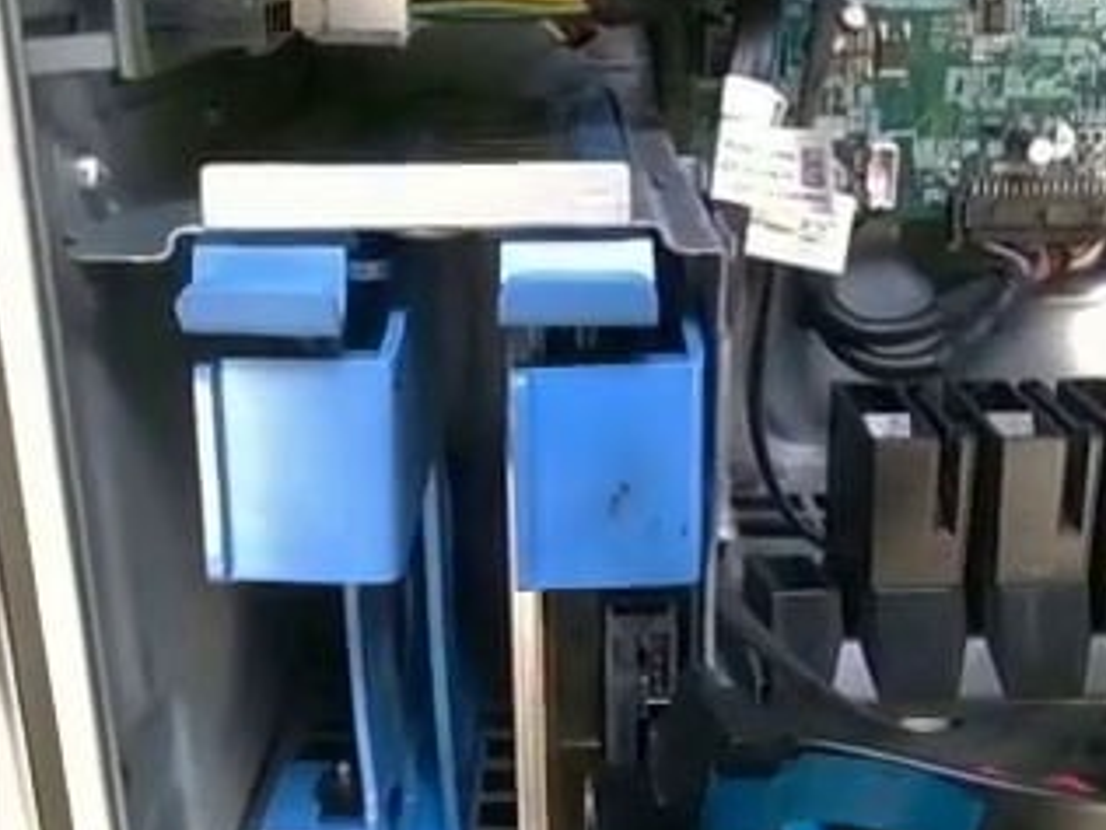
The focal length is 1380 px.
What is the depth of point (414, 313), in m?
0.163
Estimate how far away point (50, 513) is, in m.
0.139
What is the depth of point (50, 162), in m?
0.137
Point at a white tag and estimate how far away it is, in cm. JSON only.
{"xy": [803, 236], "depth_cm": 22.7}
